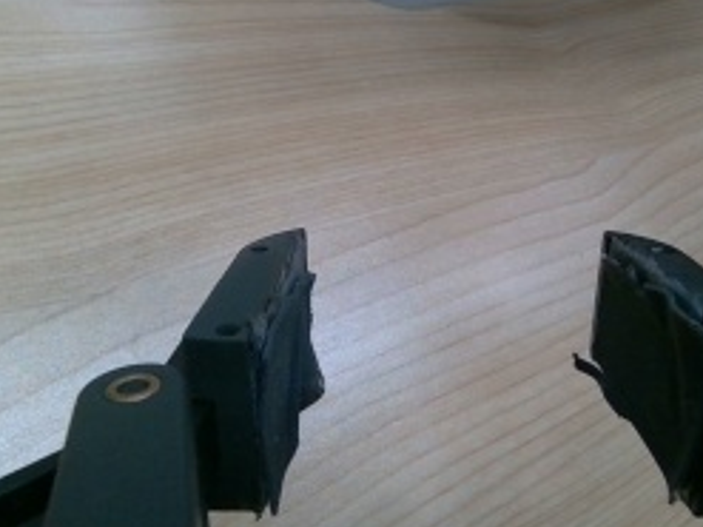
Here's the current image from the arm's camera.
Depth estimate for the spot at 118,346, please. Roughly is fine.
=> ~14 centimetres
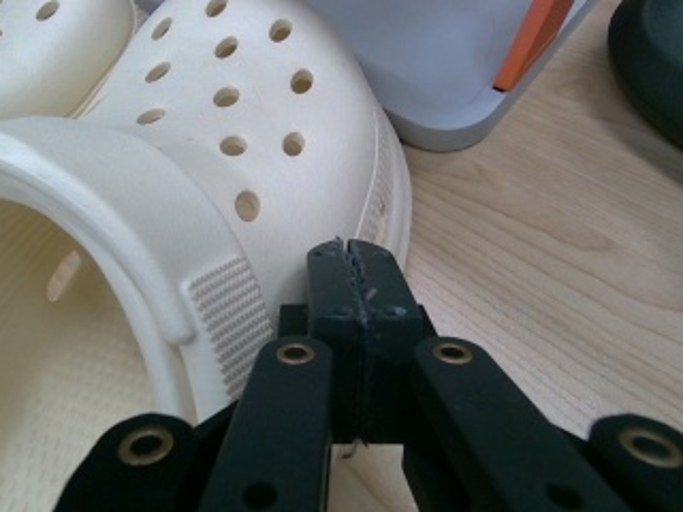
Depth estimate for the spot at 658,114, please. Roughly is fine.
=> ~17 centimetres
